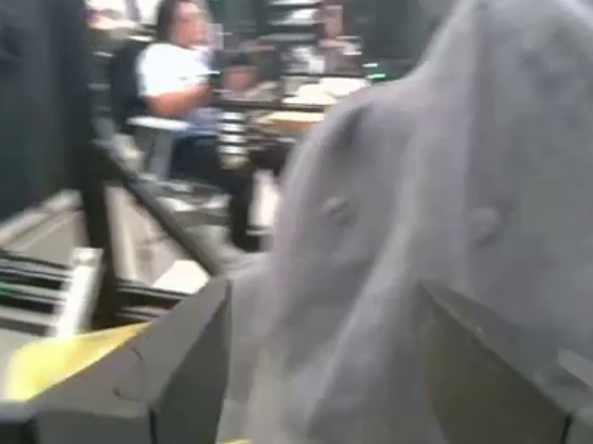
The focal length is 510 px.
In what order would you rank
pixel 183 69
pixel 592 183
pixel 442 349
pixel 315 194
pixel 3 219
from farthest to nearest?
1. pixel 3 219
2. pixel 183 69
3. pixel 315 194
4. pixel 592 183
5. pixel 442 349

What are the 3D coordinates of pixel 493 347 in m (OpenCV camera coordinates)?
(0.029, 0.019, 0.076)

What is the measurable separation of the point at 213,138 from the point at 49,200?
155.3 centimetres

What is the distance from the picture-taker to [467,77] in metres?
0.119

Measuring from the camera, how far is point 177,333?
7.8 cm

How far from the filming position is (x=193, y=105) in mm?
2270

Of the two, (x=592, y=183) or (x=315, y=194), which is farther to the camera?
(x=315, y=194)

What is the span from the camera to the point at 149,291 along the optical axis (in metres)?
0.683

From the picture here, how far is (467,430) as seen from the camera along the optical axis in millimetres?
83

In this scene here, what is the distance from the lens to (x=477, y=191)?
0.387 feet

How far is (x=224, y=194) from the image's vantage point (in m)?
2.399

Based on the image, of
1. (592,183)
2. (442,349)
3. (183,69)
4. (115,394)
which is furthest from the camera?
(183,69)

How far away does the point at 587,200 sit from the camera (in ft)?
0.371

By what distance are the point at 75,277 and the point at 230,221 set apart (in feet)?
6.063

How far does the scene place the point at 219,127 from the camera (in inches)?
87.30

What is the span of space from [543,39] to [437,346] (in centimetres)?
7.2

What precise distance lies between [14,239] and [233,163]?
1.574m

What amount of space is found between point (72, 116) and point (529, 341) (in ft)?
1.802

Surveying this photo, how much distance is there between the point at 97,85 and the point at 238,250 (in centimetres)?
191.6

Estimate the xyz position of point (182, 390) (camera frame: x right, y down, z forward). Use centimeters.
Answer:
(-1.6, 2.4, 7.1)

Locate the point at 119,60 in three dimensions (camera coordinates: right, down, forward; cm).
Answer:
(-86.6, -79.1, 243.5)

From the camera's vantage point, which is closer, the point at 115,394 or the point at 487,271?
the point at 115,394

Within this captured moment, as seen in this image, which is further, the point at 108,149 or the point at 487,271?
the point at 108,149
